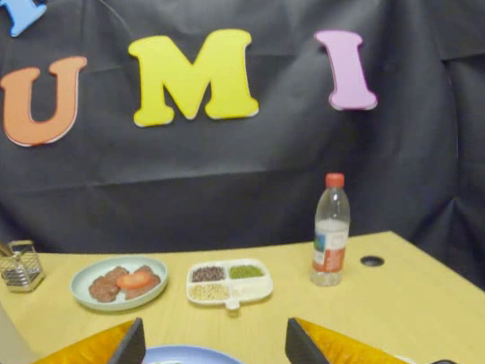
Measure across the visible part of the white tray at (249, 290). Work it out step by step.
Physical size ≈ 16.4 cm
Opposite edges: (185, 289), (272, 281)
Size in the image = √((272 − 185)² + (289 − 281)²) = 87 px
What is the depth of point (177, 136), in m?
0.789
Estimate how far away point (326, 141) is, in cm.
80.1
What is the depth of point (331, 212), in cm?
47.0
